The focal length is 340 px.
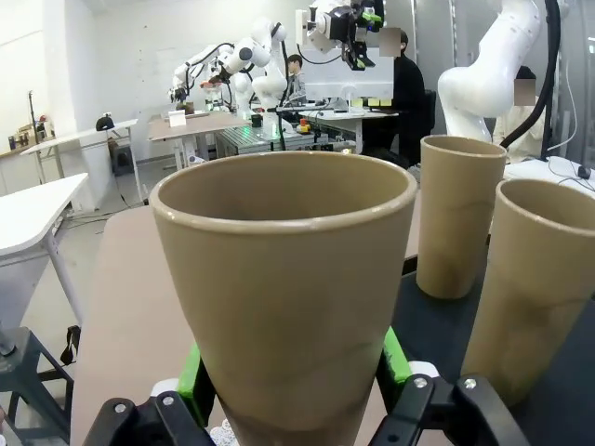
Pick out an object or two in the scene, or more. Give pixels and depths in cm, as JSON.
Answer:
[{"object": "held cup", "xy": [284, 280], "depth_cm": 6.6}]

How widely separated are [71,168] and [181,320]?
11.216 feet

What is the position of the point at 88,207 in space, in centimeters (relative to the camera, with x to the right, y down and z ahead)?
(-217.0, -20.2, 307.1)

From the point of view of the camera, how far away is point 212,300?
0.074 m

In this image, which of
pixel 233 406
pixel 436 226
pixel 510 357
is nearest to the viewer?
pixel 233 406

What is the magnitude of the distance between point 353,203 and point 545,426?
9.27 inches

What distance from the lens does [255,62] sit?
58.12 inches

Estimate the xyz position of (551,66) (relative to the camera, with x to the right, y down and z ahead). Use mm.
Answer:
(551, -346, 511)

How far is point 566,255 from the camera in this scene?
0.418 feet

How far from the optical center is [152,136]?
172.0cm

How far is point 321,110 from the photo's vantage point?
2.341 m

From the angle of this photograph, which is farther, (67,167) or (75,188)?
(67,167)

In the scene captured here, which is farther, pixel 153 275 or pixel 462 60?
pixel 462 60

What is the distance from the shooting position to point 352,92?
213.0 cm

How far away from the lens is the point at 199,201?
0.110m

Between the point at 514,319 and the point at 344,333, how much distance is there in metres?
0.147

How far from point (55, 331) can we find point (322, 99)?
89.92 inches

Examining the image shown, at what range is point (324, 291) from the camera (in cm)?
6.9
